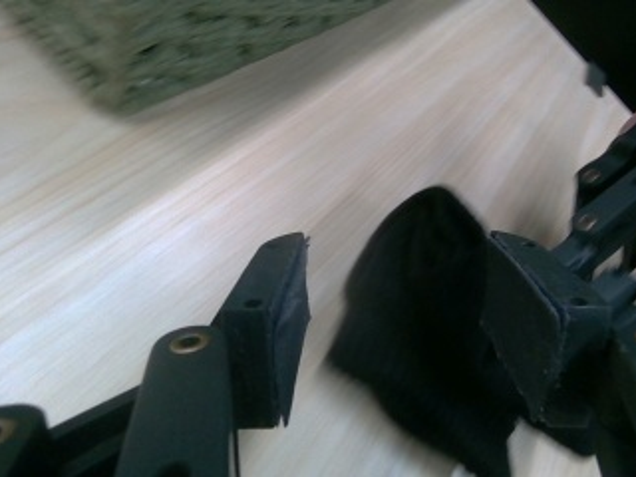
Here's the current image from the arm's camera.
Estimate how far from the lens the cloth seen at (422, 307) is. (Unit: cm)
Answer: Its depth is about 15.2 centimeters.
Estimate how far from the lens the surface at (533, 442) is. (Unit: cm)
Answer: Its depth is about 16.1 centimeters.
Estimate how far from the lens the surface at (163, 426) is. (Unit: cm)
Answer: Its depth is about 5.3 centimeters.
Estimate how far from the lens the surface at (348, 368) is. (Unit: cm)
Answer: Its depth is about 14.0 centimeters.
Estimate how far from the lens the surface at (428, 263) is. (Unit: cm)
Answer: Its depth is about 15.9 centimeters.
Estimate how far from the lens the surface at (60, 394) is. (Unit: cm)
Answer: Its depth is about 10.7 centimeters.
